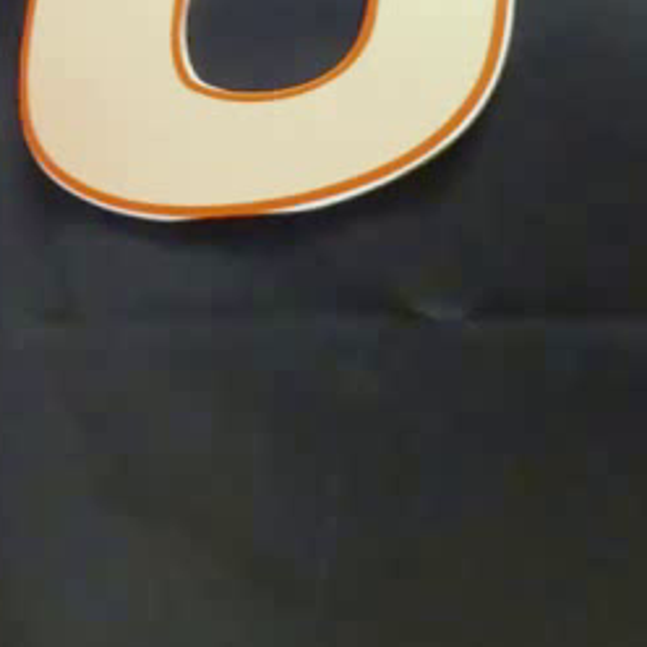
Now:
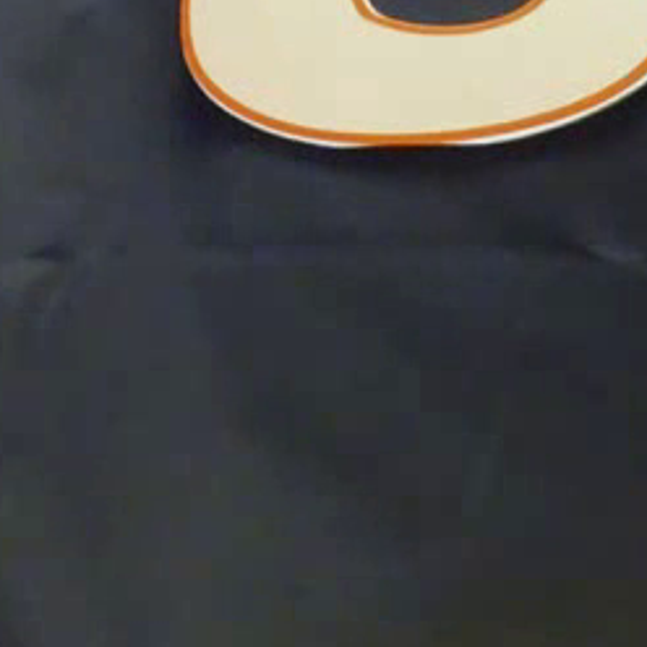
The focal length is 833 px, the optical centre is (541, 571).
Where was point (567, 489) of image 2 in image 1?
[410, 540]
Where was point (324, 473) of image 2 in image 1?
[179, 536]
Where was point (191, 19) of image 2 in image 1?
[29, 95]
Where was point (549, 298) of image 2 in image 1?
[376, 358]
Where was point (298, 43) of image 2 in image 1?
[127, 116]
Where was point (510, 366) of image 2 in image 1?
[344, 426]
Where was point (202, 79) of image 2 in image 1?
[40, 157]
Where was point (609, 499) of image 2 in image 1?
[451, 548]
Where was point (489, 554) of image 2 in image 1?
[342, 606]
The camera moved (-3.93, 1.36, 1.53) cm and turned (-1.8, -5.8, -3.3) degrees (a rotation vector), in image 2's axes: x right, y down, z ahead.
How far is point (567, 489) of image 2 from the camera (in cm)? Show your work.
Match in image 1: (410, 540)
Lens distortion: too large to triangulate
Depth ≈ 45.6 cm
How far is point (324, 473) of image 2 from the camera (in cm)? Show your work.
Match in image 1: (179, 536)
Lens distortion: too large to triangulate
Depth ≈ 45.2 cm
